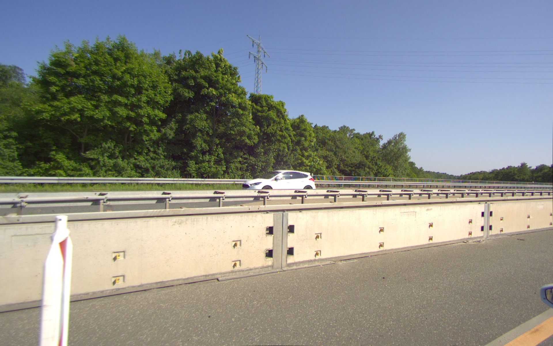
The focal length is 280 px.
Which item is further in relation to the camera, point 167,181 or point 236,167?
point 236,167

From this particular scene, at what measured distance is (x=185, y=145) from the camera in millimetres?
22491

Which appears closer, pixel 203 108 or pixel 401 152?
pixel 203 108

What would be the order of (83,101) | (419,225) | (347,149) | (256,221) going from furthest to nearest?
(347,149) > (83,101) > (419,225) > (256,221)

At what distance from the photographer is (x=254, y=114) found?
97.9 feet

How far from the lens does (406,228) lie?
5.85 meters

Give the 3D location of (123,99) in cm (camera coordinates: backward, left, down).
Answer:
(-1740, 949, -448)

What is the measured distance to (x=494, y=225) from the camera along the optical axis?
294 inches

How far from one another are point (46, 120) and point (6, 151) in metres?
2.87

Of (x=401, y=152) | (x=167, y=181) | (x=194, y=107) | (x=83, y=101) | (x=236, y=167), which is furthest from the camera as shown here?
(x=401, y=152)

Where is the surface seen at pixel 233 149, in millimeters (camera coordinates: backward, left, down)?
(-24194, 3876, -2095)

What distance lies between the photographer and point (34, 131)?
1874 centimetres

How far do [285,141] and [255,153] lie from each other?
3.78 meters

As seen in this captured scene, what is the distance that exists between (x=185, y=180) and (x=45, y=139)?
9.45 meters

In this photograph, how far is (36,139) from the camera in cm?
1873

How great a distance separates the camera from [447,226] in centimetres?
650

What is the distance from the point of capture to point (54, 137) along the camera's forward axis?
61.3 ft

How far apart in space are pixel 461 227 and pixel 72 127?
926 inches

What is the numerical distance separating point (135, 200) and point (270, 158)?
2025 cm

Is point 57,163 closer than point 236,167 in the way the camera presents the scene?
Yes

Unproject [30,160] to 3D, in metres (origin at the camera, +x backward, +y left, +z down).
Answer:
(-18.85, 16.49, -0.95)

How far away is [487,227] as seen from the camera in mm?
7238

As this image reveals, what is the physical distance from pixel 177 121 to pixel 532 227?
823 inches
